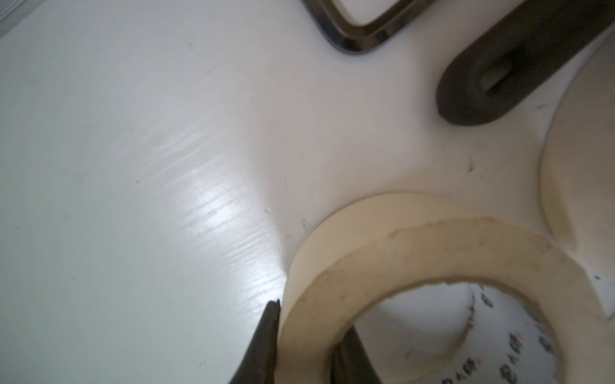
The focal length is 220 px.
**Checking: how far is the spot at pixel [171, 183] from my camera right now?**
about 101 millimetres

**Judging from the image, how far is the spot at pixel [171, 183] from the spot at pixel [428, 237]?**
about 107 millimetres

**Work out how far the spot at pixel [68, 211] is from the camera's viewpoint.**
about 106 millimetres

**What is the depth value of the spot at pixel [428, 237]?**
about 62 millimetres

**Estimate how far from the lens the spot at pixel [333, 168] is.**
about 96 millimetres

